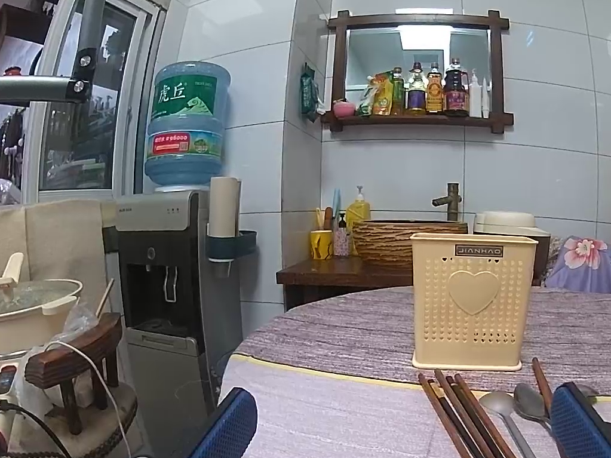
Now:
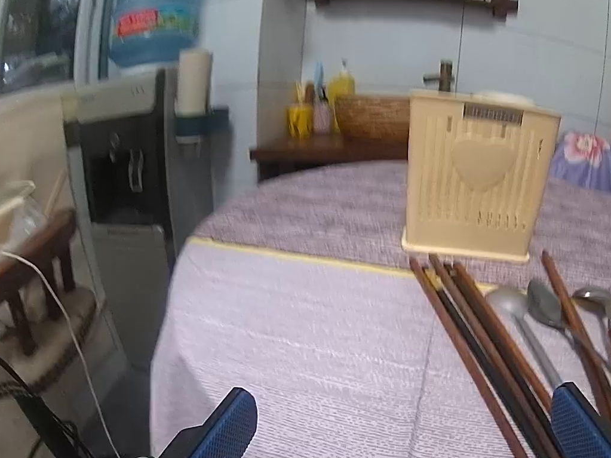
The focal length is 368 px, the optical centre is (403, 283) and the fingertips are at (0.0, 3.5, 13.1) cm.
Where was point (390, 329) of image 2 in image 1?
[401, 429]
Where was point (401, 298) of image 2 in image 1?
[410, 406]
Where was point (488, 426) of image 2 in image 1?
out of view
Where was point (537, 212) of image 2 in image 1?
[526, 326]
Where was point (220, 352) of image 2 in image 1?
[268, 444]
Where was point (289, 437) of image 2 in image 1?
out of view
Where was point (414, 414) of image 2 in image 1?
out of view
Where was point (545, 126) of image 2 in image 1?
[523, 254]
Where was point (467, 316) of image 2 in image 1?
[462, 416]
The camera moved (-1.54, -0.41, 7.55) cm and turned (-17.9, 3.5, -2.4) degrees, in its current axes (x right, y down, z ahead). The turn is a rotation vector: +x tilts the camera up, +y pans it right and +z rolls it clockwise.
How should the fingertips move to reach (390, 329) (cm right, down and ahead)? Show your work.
Same point in image 1: (401, 429)
Lens distortion: too large to triangulate
Depth: about 24.8 cm
Right of the camera = (x - centre x) * depth / focal length = (390 - 403) * 24.8 / 368 = -0.9 cm
Down from the camera = (y - centre y) * depth / focal length = (329 - 283) * 24.8 / 368 = 3.1 cm
Offset = (right, down, depth) - fingertips = (-0.9, 3.1, 24.8) - (0.0, 3.5, 13.1) = (-0.9, -0.4, 11.7) cm
Between the fingers? no
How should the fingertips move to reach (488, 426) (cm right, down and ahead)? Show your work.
Same point in image 1: out of view, so can't triangulate
Depth: about 17.8 cm
Right of the camera: about 4.4 cm
Down from the camera: about 7.4 cm
Offset = (right, down, depth) - fingertips = (4.4, 7.4, 17.8) - (0.0, 3.5, 13.1) = (4.4, 3.9, 4.7) cm
Between the fingers? no
